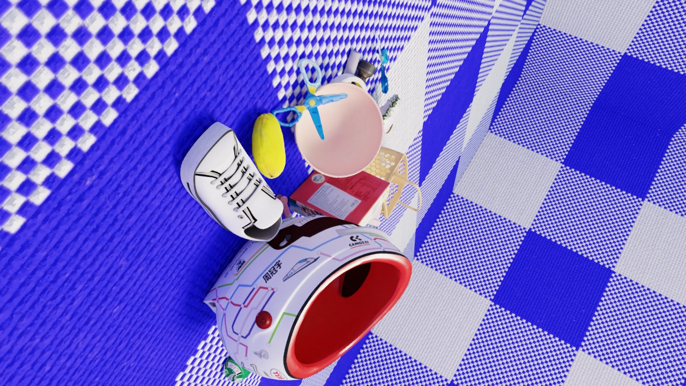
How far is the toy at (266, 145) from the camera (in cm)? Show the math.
Edge pixels: (264, 113), (271, 178)
Actual span across the view ≈ 9.3 cm
Apparent span = √((271 - 264)² + (178 - 113)²) = 65 px
Focal length ≈ 490 px
Distance from the camera = focal length × actual span / apparent span = 490 × 9.3 / 65 = 70.1 cm
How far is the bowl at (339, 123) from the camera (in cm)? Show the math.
Edge pixels: (338, 82), (338, 177)
Actual span across the view ≈ 15.7 cm
Apparent span = 177 - 82 = 95 px
Distance from the camera = focal length × actual span / apparent span = 490 × 15.7 / 95 = 81.0 cm
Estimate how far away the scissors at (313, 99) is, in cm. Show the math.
Edge pixels: (314, 61), (280, 125)
Actual span across the view ≈ 10.9 cm
Apparent span = √((314 - 280)² + (125 - 61)²) = 72 px
Distance from the camera = focal length × actual span / apparent span = 490 × 10.9 / 72 = 74.2 cm
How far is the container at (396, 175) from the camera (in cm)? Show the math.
Edge pixels: (383, 147), (408, 208)
Actual span across the view ≈ 16.5 cm
Apparent span = √((408 - 383)² + (208 - 147)²) = 66 px
Distance from the camera = focal length × actual span / apparent span = 490 × 16.5 / 66 = 122.5 cm
